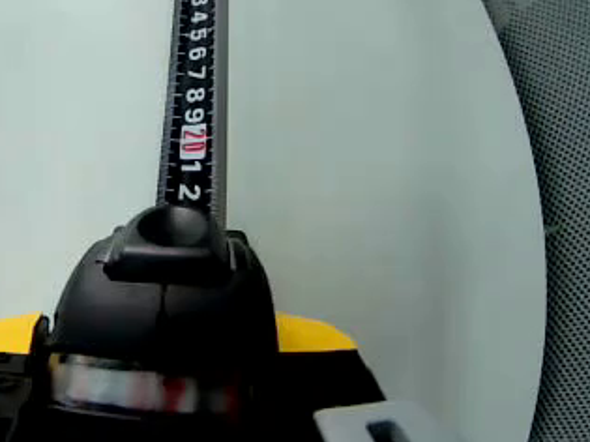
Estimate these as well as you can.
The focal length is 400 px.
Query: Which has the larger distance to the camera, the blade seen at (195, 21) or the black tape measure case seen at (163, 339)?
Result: The blade
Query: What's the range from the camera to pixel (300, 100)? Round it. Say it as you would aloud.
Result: Sixteen centimetres
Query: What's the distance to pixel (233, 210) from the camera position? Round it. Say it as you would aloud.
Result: Fifteen centimetres
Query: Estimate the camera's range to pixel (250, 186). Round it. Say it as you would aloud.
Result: Fifteen centimetres
